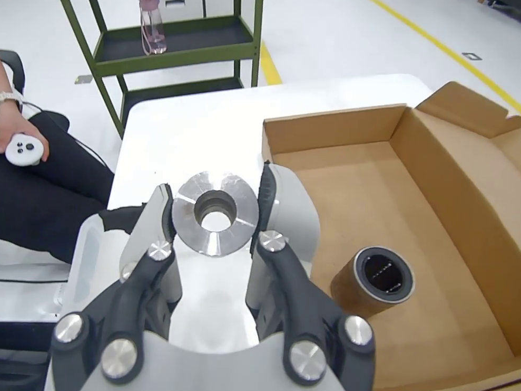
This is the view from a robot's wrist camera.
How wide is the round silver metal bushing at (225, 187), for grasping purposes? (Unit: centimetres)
approximately 3.7 centimeters

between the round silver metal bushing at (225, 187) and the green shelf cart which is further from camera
the green shelf cart

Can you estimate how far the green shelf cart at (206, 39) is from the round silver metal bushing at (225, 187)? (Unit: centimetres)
approximately 111.8 centimeters

